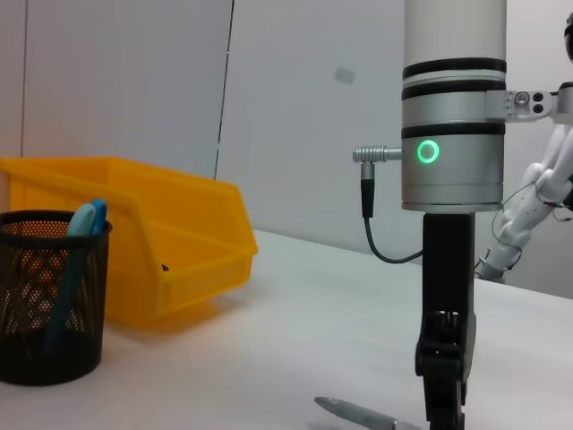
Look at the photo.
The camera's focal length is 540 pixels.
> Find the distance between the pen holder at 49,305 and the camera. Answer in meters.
0.365 m
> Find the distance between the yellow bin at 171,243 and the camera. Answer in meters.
0.591 m
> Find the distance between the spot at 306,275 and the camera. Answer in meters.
0.701 m
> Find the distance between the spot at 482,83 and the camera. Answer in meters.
0.272 m
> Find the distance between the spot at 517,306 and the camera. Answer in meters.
0.683 m
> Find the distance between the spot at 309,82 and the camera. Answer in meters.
0.850 m
